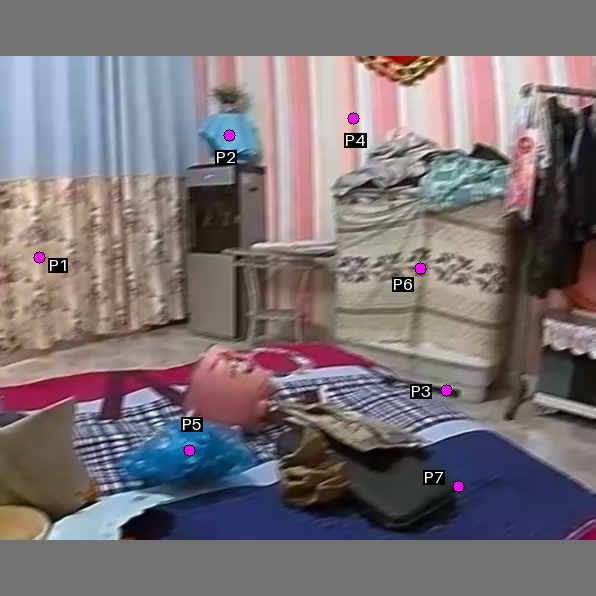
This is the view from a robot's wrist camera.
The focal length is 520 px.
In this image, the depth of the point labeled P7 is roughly 404 millimeters.
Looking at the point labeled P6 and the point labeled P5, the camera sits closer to the point labeled P5.
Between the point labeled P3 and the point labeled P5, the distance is 2009 millimeters.
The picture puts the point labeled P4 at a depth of 2791 millimeters.
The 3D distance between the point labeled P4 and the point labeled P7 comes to 2653 millimeters.
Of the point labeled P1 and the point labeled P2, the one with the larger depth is the point labeled P2.
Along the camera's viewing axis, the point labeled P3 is 2219 millimeters out.
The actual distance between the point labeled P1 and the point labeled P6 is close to 1861 millimeters.
